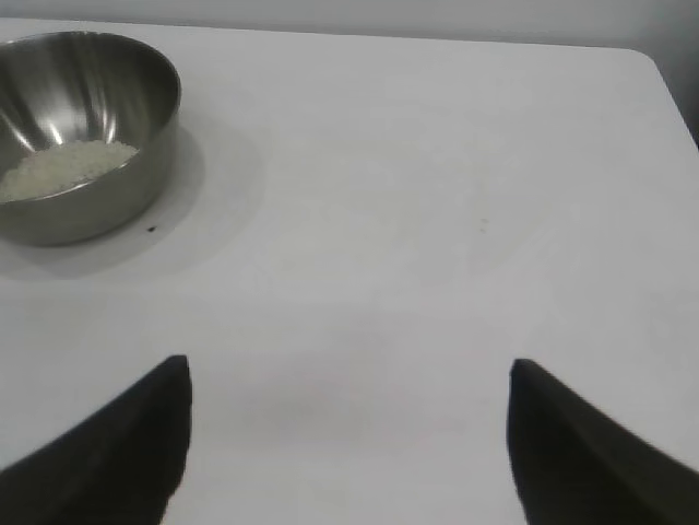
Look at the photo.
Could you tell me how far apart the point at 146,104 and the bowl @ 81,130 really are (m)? 0.068
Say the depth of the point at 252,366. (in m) 0.369
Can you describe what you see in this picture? A metal bowl holding some white, grainy contents sits at the left of a mostly empty white table, with two dark gripper fingers at the bottom of the view.
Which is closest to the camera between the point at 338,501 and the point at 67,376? point at 338,501
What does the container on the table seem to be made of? It seems to be made of shiny metal, probably stainless steel.
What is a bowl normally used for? Holding or mixing food
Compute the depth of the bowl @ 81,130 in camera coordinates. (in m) 0.507
